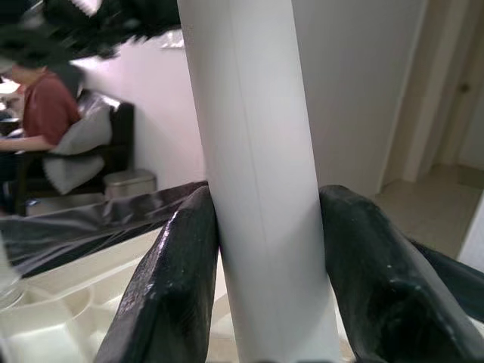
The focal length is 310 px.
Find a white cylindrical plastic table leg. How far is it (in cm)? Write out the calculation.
Pixel: (253, 174)
Endpoints: (209, 188), (315, 173)
Size in the image = √((315 - 209)² + (188 - 173)²) = 107 px
Actual size ≈ 3.0 cm
Distance = focal length × actual size / size in the image = 310 × 3.0 / 107 = 8.7 cm
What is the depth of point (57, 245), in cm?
43.5
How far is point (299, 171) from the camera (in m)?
0.081
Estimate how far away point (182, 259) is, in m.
0.062
